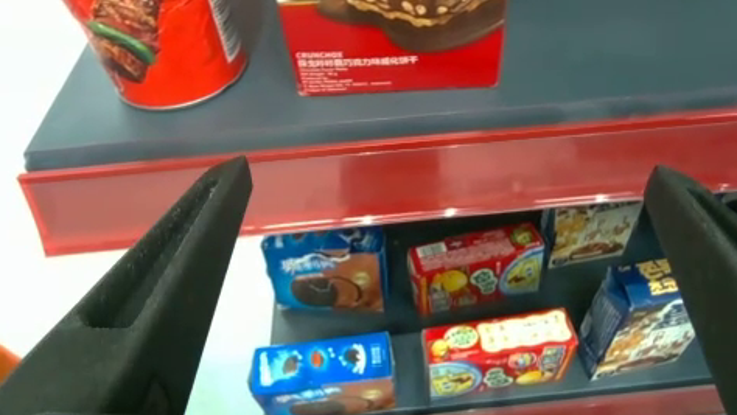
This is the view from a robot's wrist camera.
Say the depth of the wafer box seen at (395,0).
(A) 18 in
(B) 8 in
(C) 4 in
(D) 39 in
Answer: B
please estimate depth for the red chip can seen at (143,8)
(A) 5 in
(B) 9 in
(C) 3 in
Answer: B
Camera distance of the surface at (705,101)?
(A) 13 in
(B) 9 in
Answer: B
Is the camera more than 6 in away from the surface at (630,80)?
(A) Yes
(B) No
Answer: A
How much distance separates the camera from the surface at (341,100)?
(A) 5 in
(B) 9 in
Answer: B
Is the surface at (521,131) less than 20 in from the camera?
(A) Yes
(B) No
Answer: A
